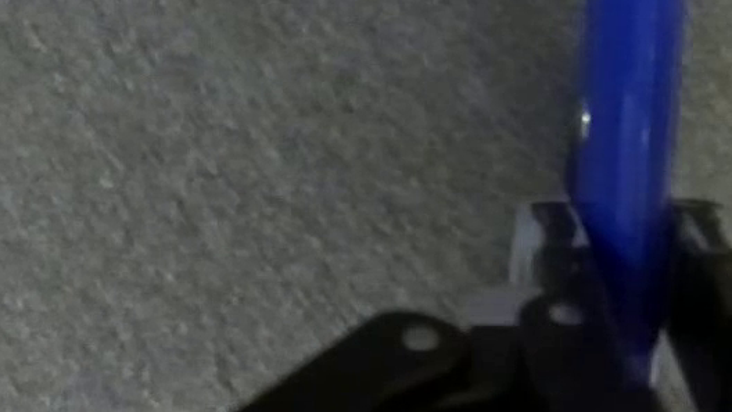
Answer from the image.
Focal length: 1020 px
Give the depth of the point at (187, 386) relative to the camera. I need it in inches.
Roughly 10.8 inches from the viewpoint.

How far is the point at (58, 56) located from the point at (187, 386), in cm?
I'd say 9.1 centimetres.

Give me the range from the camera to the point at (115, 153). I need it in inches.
Its depth is about 10.4 inches.

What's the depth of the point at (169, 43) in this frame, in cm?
It's roughly 25.9 centimetres from the lens.

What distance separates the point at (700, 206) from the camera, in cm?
That's 16.0 centimetres.

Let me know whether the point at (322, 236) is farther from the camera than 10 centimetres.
yes

